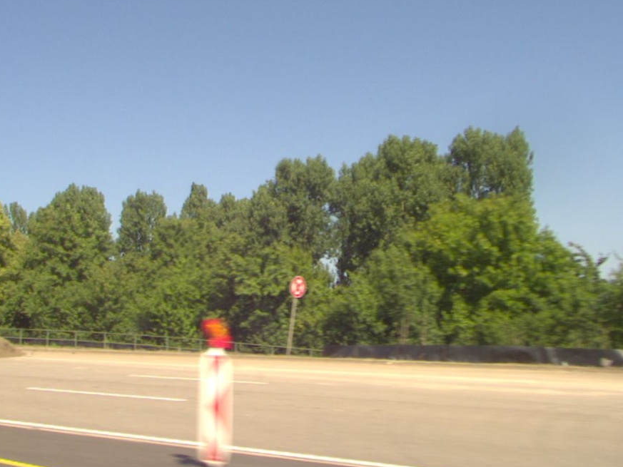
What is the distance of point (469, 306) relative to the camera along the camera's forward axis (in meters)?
32.5

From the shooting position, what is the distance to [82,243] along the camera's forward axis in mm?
43618

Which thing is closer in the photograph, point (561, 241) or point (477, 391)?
point (477, 391)

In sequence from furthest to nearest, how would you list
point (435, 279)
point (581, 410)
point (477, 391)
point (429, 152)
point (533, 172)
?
point (533, 172)
point (429, 152)
point (435, 279)
point (477, 391)
point (581, 410)

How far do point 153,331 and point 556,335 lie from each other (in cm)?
2224

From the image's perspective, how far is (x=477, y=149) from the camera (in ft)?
229

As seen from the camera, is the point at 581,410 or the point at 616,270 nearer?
the point at 581,410

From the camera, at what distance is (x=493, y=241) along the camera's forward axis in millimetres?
33120

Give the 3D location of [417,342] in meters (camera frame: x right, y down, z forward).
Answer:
(4.26, 4.30, 29.17)

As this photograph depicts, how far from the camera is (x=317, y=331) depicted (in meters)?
34.6

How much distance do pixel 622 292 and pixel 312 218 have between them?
42.7 meters

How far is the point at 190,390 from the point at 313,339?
65.2ft

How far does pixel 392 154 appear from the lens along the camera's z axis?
60.6 m

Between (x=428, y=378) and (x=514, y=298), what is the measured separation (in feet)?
44.1

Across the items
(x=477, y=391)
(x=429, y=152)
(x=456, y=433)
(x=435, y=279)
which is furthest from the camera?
(x=429, y=152)

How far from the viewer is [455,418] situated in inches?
467

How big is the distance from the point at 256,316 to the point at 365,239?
26.6 metres

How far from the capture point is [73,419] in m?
10.9

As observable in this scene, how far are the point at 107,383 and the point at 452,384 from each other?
27.5 feet

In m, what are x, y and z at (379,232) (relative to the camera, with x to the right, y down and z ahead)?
(5.42, 0.00, 59.45)

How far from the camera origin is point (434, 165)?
66164 millimetres

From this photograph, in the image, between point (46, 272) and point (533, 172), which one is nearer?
point (46, 272)

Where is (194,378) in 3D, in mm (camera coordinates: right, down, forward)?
(-3053, 3631, 17883)
